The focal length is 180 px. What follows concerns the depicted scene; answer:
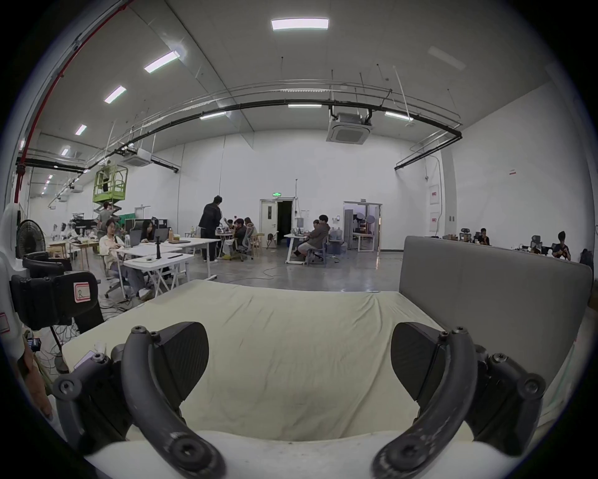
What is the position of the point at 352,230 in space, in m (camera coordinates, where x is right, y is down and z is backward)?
(2.240, -0.382, -7.242)

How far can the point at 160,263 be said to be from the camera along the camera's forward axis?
3.701 feet

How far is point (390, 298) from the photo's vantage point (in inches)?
49.86

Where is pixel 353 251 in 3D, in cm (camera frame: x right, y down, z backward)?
(225.5, 50.0, -706.7)

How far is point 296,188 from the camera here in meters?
7.15

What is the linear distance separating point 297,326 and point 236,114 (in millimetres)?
6842

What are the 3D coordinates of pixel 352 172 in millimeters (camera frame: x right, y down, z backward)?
(2260, -2835, -6980)

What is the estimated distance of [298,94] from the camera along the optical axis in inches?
168.22

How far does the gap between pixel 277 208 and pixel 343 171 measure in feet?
10.52

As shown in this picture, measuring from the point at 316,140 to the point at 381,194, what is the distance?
11.991 feet

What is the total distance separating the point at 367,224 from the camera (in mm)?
7303

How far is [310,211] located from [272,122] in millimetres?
4109

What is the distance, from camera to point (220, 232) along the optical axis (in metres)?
4.96

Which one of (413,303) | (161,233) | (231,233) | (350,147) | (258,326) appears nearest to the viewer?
(258,326)

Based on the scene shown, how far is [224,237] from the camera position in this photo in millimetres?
4995

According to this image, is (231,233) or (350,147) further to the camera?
(350,147)

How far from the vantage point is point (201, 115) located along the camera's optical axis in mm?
3151

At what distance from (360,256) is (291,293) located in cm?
522.0

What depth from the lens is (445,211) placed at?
557.3cm

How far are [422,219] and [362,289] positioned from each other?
6.35 metres

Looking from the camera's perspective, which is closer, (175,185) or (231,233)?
(231,233)

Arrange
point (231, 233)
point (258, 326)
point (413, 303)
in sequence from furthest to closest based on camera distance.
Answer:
point (231, 233) → point (413, 303) → point (258, 326)

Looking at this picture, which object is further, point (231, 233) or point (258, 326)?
point (231, 233)
